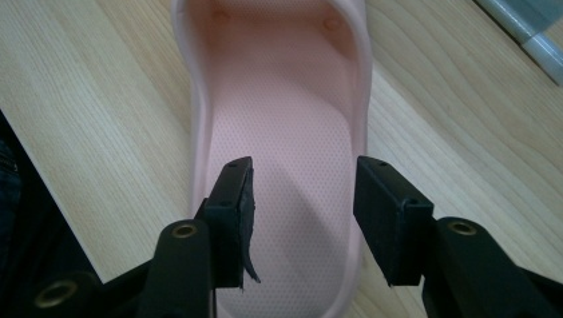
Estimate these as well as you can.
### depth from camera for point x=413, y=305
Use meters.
0.16 m or so.

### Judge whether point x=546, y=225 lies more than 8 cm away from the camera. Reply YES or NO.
YES

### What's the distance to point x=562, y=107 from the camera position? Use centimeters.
Point x=562, y=107 sits about 18 cm away.

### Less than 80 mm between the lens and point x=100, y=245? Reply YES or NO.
NO

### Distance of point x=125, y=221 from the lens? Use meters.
Point x=125, y=221 sits about 0.16 m away.

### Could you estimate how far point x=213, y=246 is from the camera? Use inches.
About 3 in.

